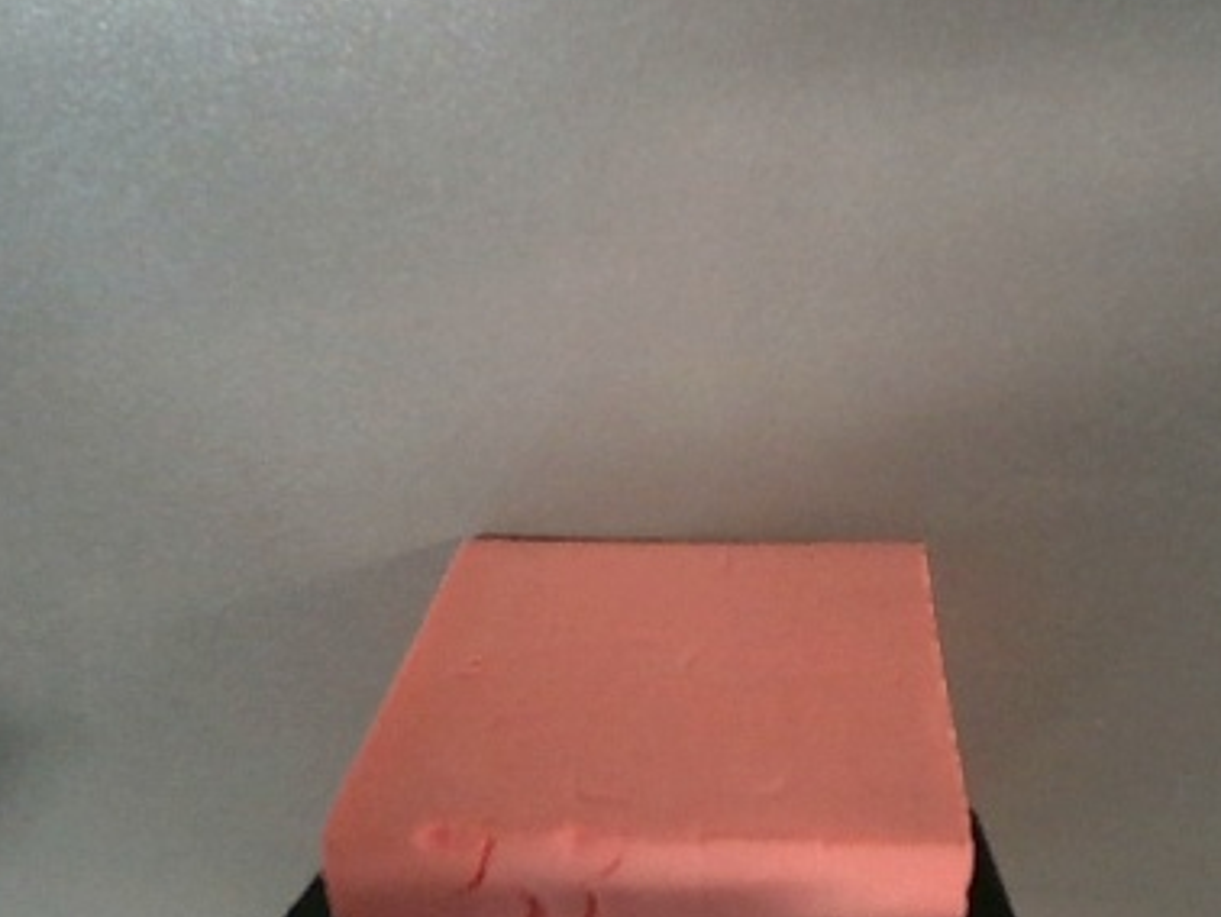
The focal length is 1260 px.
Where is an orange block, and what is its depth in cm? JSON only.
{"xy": [650, 834], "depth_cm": 12.0}
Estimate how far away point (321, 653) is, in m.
0.181
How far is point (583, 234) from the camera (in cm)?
15.4
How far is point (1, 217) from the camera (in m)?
0.157
